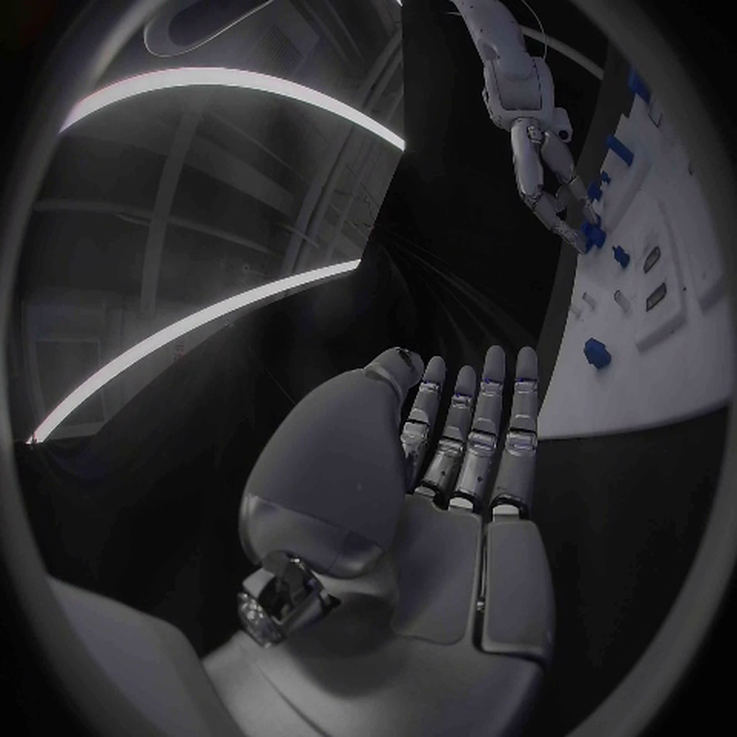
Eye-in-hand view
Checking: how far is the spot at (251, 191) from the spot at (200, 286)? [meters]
0.854 m
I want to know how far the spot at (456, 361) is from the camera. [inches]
33.4 in
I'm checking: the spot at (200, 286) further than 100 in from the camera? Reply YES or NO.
NO
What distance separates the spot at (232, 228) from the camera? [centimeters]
151.8 cm
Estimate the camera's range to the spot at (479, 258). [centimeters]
105.0 cm
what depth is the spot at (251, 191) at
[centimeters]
145.2 cm
